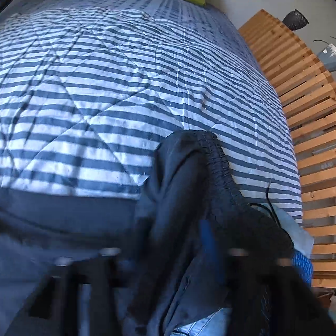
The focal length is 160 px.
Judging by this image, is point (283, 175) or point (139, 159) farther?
point (283, 175)

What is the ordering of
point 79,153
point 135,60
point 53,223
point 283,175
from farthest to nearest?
point 283,175 > point 135,60 > point 79,153 > point 53,223

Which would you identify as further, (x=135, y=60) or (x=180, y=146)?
(x=135, y=60)

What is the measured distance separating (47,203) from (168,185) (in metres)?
0.13

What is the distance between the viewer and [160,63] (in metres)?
0.25

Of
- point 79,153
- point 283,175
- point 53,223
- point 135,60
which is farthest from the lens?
point 283,175

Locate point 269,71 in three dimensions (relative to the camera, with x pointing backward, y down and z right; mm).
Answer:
(-530, -451, 453)

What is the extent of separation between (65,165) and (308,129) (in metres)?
0.64

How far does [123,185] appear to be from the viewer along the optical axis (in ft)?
0.56

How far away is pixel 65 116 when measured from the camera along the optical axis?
0.534 feet

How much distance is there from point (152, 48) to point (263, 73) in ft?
1.75

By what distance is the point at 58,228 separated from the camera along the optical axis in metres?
0.13

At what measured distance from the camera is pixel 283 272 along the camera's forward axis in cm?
4.9

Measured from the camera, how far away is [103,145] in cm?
17.4

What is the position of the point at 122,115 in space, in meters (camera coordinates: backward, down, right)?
(-0.193, -0.067, -0.058)

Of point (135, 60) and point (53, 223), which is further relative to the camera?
point (135, 60)

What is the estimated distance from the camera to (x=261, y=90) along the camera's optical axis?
16.09 inches

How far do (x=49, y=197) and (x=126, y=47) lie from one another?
0.908 feet

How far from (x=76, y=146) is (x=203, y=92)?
0.756 feet

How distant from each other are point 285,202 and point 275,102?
34.9 cm

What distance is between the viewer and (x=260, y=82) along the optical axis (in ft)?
1.44

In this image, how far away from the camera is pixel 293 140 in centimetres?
43.7

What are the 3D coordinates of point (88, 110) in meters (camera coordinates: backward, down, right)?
(-0.177, -0.074, -0.099)
